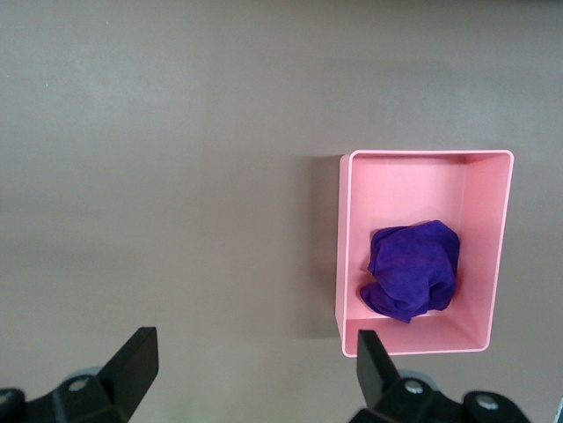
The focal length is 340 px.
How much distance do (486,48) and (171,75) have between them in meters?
0.511

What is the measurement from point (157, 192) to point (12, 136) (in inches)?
9.45

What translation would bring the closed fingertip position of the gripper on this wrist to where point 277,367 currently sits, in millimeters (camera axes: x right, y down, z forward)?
(-1, 234, 483)

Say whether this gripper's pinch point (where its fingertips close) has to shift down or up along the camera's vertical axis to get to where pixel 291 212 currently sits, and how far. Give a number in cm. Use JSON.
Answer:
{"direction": "up", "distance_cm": 6.0}

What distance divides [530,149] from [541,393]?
50.1 cm

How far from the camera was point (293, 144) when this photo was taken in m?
0.564

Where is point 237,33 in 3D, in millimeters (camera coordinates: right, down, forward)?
(-72, -277, 525)

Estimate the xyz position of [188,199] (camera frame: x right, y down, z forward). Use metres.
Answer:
(-0.159, -0.022, 0.571)

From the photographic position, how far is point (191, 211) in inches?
22.64

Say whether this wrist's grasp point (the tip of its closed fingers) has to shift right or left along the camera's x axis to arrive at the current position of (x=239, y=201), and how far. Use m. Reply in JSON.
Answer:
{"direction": "left", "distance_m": 0.063}

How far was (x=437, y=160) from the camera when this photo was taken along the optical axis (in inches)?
22.99

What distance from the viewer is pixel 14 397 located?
0.100 metres

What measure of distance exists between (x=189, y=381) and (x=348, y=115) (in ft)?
1.848

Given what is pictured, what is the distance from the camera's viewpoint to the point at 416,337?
1.898 ft

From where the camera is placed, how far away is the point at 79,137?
1.778 ft

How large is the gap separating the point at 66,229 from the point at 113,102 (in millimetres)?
227

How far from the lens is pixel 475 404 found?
0.095 meters

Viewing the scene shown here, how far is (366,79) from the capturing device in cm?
55.0

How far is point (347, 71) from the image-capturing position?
0.546 metres

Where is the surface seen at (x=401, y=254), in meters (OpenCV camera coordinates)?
(0.201, 0.070, 0.578)

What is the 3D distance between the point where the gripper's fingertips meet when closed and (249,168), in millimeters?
427

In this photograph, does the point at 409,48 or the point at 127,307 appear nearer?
the point at 409,48

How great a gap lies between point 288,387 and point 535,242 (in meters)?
0.538

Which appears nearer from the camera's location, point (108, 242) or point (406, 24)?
point (406, 24)
